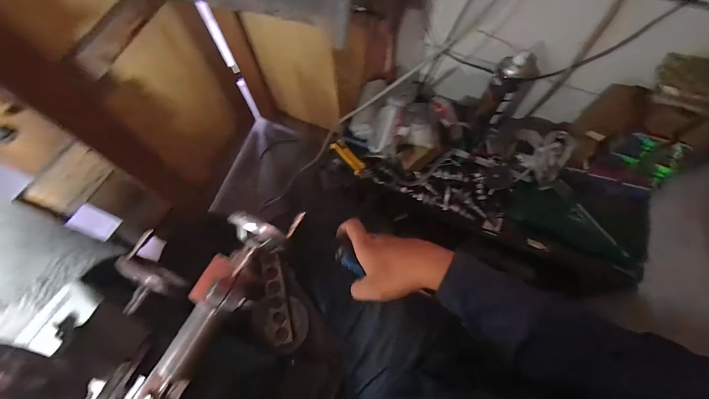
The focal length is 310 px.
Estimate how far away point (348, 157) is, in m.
0.71
